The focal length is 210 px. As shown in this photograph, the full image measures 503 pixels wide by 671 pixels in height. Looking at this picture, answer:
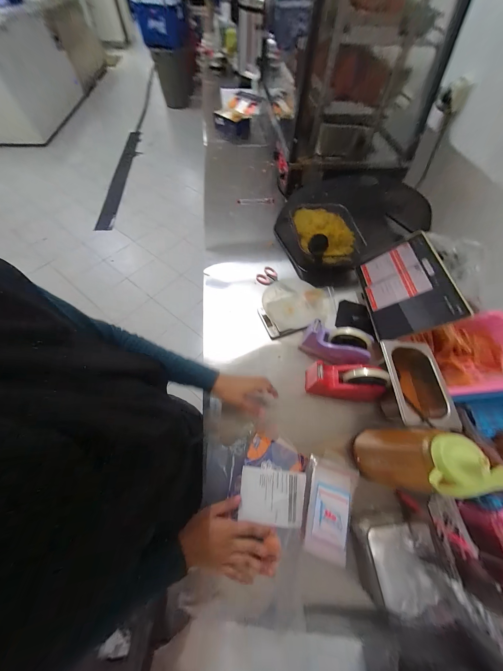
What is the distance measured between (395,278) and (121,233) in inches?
90.98

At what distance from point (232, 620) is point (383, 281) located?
72.3 cm

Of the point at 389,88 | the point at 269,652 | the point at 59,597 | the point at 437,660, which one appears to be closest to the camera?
the point at 59,597

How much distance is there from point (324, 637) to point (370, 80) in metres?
1.311

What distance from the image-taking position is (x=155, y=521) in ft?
1.085

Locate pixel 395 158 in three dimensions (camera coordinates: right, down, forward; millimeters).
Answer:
(567, -698, 840)

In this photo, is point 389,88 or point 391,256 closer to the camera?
point 391,256

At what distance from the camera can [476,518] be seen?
398 millimetres

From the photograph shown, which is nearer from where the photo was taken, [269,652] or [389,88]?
[269,652]

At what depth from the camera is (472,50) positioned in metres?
0.694

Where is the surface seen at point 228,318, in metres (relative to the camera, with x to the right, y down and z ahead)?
(-0.081, -0.060, 0.742)

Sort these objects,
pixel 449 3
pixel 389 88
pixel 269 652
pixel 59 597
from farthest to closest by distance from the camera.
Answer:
1. pixel 389 88
2. pixel 449 3
3. pixel 269 652
4. pixel 59 597

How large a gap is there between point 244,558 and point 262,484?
0.321ft

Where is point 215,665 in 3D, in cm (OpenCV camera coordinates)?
(-5.2, 47.3, 30.6)

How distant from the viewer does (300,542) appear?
370mm

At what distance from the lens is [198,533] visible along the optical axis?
0.328 meters

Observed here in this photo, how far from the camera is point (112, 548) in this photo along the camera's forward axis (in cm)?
30.4

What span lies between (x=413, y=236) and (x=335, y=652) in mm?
795

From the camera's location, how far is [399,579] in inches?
12.84

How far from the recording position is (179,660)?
310mm

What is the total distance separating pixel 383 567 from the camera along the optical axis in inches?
13.05

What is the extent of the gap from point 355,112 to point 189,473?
43.91 inches
